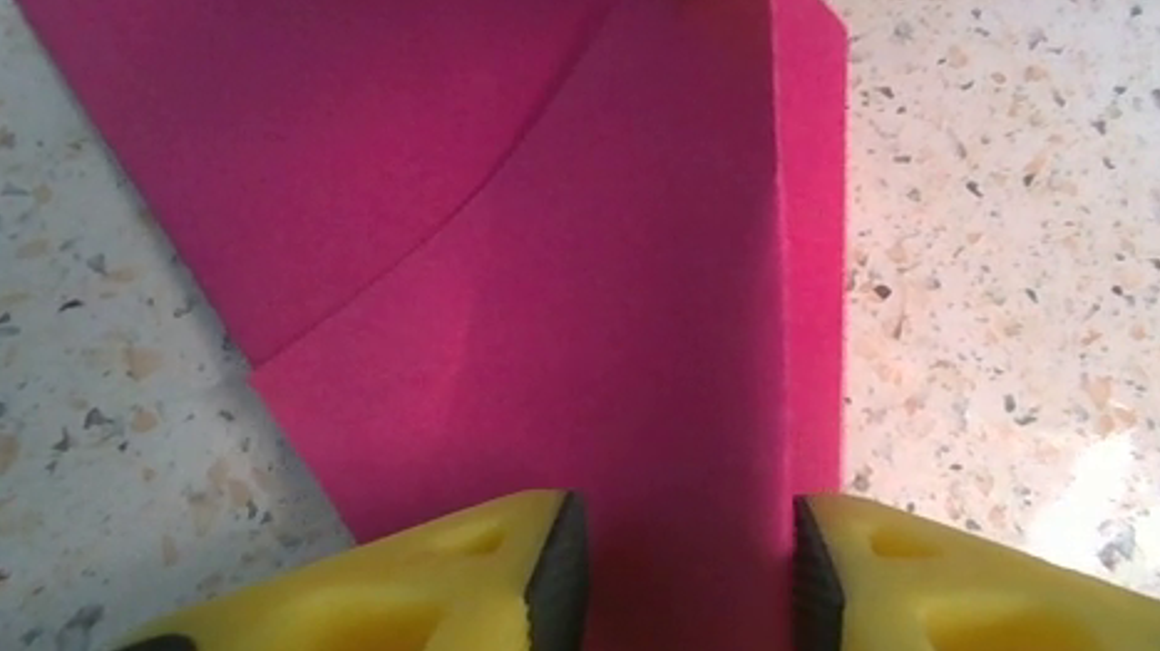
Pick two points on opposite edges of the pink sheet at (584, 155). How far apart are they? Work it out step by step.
Real size: about 9.2 cm
Opposite edges: (254, 363), (820, 8)
Size in pixels = sqrt((820 - 254)^2 + (363 - 8)^2) = 668 px
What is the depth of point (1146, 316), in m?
0.14
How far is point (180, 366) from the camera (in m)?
0.11
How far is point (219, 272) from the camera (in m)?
0.12
